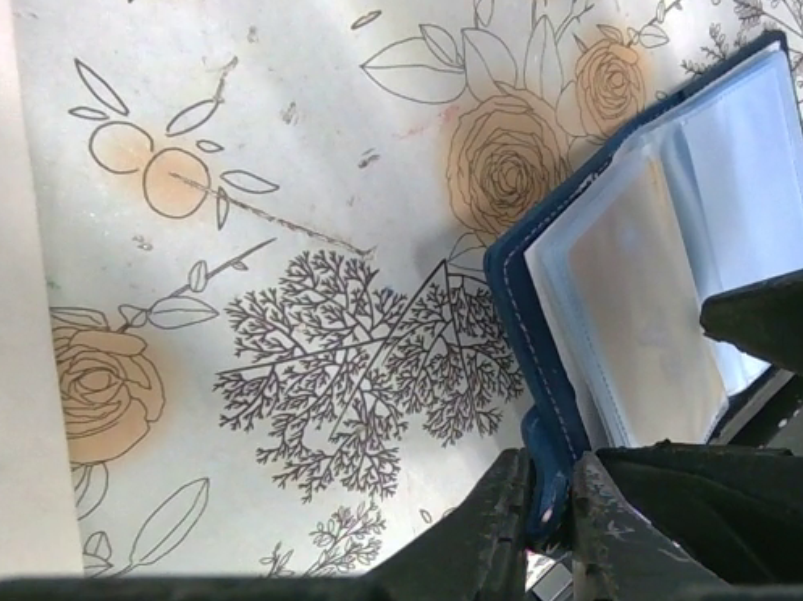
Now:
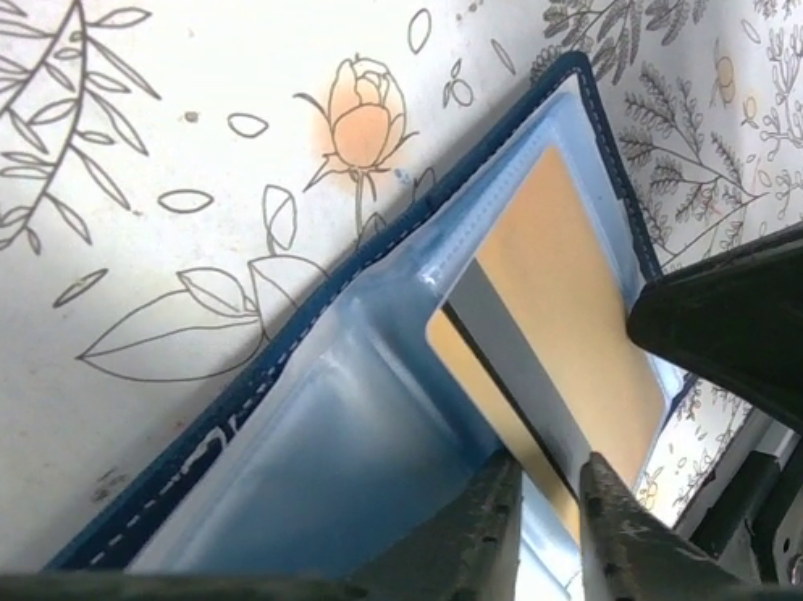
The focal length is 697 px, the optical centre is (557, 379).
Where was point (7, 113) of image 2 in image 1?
out of view
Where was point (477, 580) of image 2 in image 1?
on the gripper
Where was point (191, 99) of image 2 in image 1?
out of view
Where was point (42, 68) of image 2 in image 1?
out of view
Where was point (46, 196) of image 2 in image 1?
out of view
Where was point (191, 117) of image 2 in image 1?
out of view
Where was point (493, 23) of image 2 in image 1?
out of view
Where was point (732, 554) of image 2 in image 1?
out of view
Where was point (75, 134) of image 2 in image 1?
out of view
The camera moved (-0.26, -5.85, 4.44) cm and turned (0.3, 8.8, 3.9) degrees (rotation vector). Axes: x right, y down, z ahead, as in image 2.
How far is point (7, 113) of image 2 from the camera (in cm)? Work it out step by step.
Match in image 1: out of view, so can't triangulate
Depth ≈ 8.4 cm
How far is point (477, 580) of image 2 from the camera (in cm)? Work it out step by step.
Match in image 1: it moves with the camera, so can't triangulate
Depth ≈ 7.9 cm
